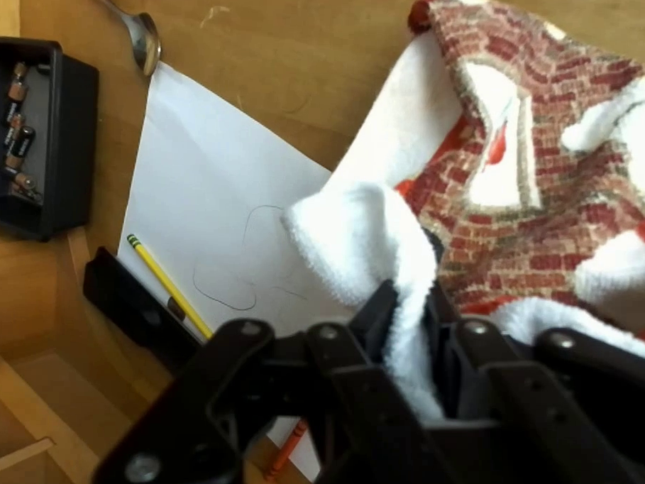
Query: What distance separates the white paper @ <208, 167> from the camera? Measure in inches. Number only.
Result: 16
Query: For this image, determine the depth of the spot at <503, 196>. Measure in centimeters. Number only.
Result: 22
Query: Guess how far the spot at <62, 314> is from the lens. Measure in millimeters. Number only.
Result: 566
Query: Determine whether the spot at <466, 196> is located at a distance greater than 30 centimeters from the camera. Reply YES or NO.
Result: NO
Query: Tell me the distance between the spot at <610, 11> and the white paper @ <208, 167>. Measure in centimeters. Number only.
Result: 28
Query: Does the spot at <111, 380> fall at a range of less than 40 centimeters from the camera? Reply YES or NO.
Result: NO
